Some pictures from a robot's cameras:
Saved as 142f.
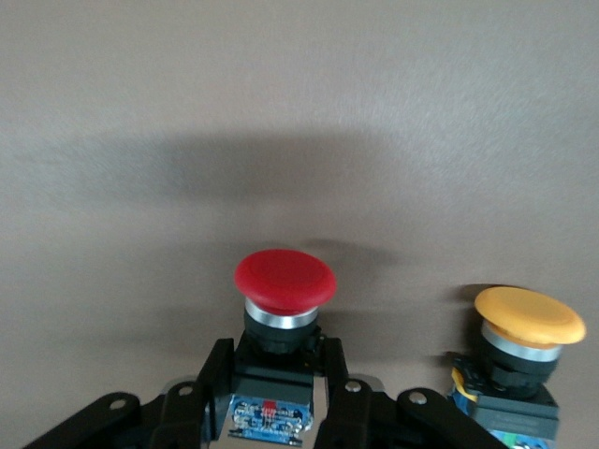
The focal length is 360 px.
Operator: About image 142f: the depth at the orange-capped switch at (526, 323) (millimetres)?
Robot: 136 mm.
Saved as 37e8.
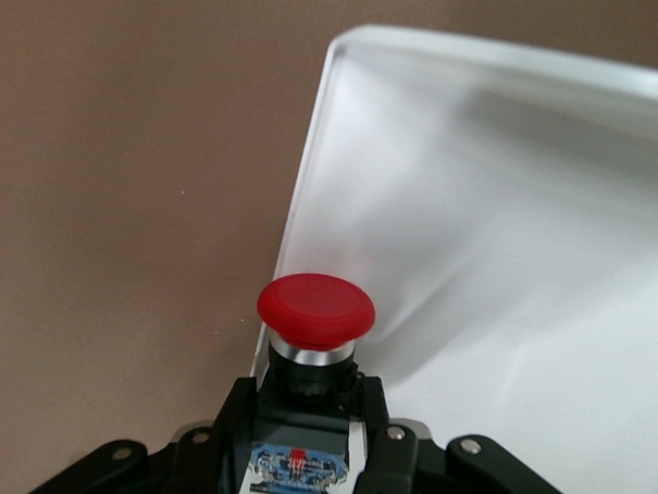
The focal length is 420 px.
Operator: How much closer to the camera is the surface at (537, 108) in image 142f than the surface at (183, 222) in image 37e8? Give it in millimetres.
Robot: 170 mm.
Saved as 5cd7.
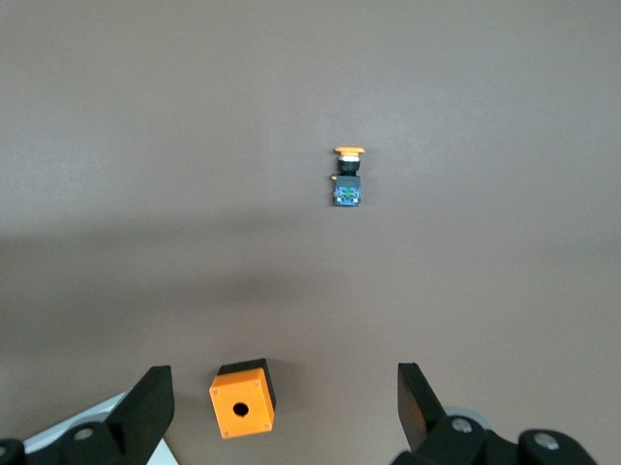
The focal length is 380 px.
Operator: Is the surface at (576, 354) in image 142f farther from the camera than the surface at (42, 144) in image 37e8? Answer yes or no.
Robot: No.
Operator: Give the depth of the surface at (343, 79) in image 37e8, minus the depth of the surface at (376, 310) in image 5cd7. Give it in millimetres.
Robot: -376 mm.
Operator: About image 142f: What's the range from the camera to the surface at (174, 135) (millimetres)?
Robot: 161 mm.
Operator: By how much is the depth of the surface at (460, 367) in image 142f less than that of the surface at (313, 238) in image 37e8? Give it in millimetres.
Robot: 32 mm.
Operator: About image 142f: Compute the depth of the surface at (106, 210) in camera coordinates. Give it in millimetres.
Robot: 173 mm.
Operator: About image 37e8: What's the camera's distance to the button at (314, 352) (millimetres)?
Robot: 134 mm.
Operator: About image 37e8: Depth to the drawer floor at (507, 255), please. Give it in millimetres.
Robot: 166 mm.
